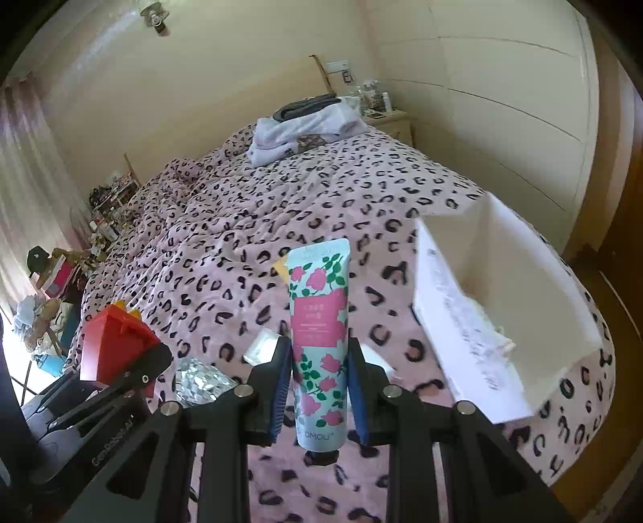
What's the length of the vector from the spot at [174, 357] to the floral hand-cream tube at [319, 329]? 43.8 centimeters
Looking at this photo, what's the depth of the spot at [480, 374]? 15.8 centimeters
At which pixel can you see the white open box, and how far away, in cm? [502, 322], 26.1 centimeters
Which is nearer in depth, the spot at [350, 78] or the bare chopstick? No bare chopstick in view
